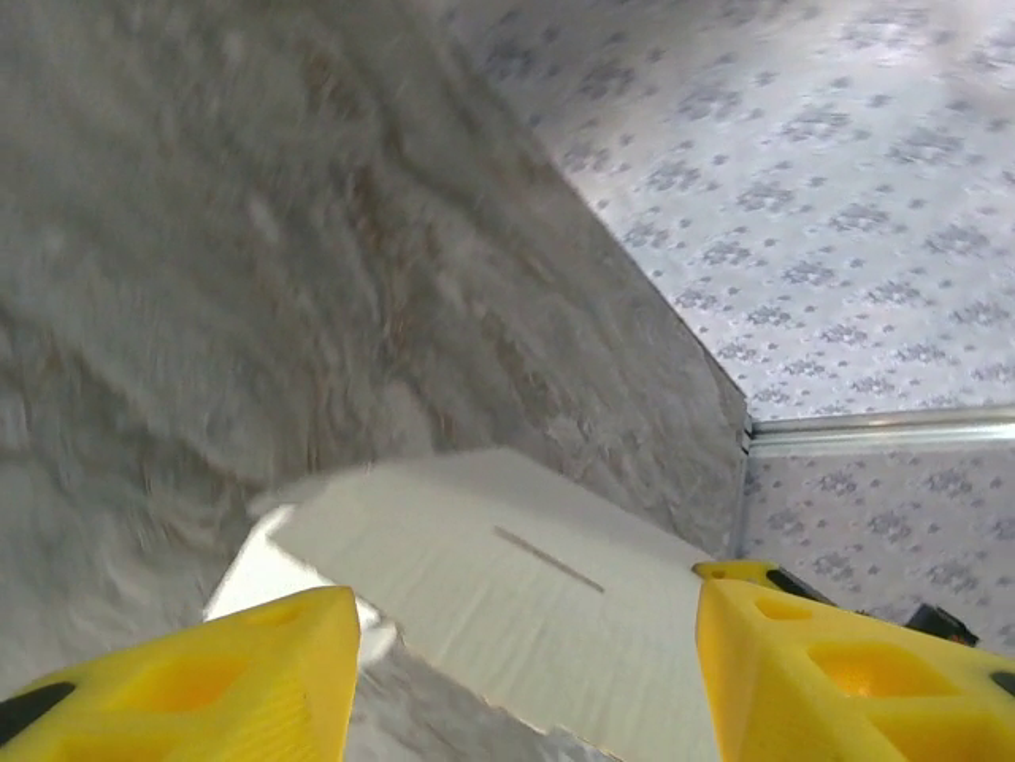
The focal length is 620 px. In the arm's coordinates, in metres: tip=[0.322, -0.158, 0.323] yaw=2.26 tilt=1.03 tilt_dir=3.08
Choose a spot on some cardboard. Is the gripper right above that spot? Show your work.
Cardboard: pixel (536, 594)
Spot straight below the gripper: (45, 552)
Offset right in the image ≈ 0.064 m
Offset up in the image ≈ -0.005 m
Image right, in the arm's axes = (cos(yaw), sin(yaw)) = (cos(2.26), sin(2.26)) = (-0.636, 0.772)
Image up, in the arm's axes = (-sin(yaw), cos(yaw)) = (-0.772, -0.636)
Move = offset right * image right + offset up * image up = 0.064 * (-0.636, 0.772) + (-0.005) * (-0.772, -0.636) = (-0.037, 0.053) m
New position = tip + move = (0.322, -0.158) + (-0.037, 0.053) = (0.285, -0.105) m
Length of the move = sqrt((-0.037)^2 + 0.053^2) = 0.065 m
Lined up (within 0.02 m)? 0.065 >= 0.02, so no
